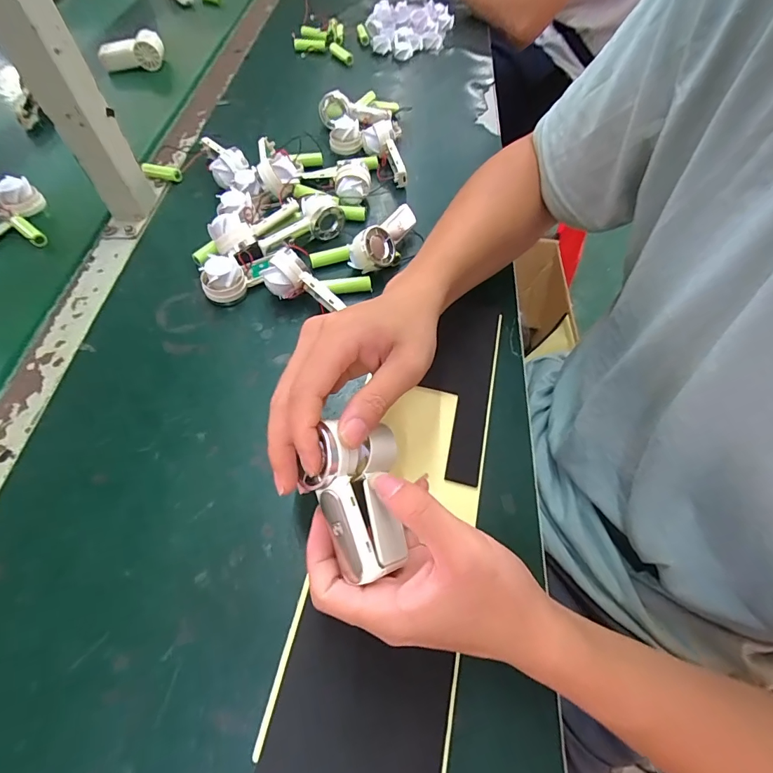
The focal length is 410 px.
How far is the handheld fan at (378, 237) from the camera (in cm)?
42.2
